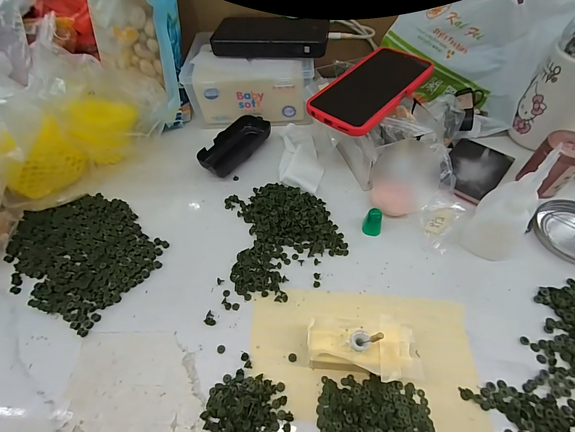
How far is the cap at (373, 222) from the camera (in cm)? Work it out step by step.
Endpoints: (373, 208), (373, 236)
True span ≈ 3.1 cm
Span in the image = 236 - 208 = 28 px
Focal length ≈ 300 px
Depth = focal length · true span / span in the image = 300 · 3.1 / 28 = 33.2 cm
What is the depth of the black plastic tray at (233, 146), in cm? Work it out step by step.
Endpoints: (207, 169), (263, 118)
True span ≈ 10.5 cm
Span in the image = √((263 - 207)² + (169 - 118)²) = 76 px
Depth = focal length · true span / span in the image = 300 · 10.5 / 76 = 41.4 cm
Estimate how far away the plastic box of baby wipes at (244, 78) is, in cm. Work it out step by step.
Endpoints: (179, 76), (313, 76)
True span ≈ 20.0 cm
Span in the image = 313 - 179 = 134 px
Depth = focal length · true span / span in the image = 300 · 20.0 / 134 = 44.8 cm
